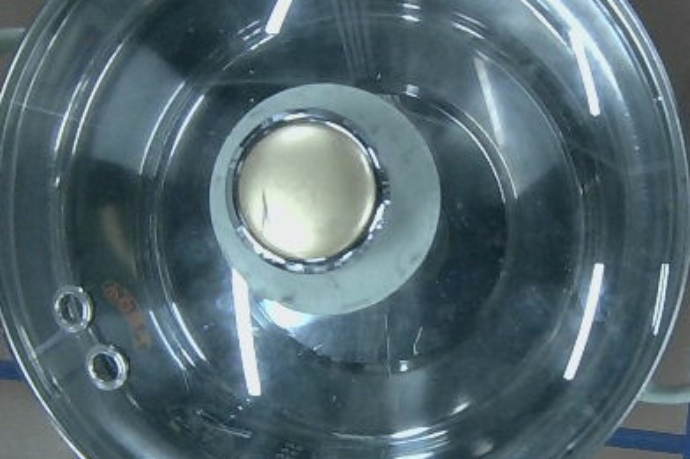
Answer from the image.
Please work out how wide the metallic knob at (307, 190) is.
~3.8 cm.
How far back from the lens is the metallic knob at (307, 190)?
~21.9 cm.
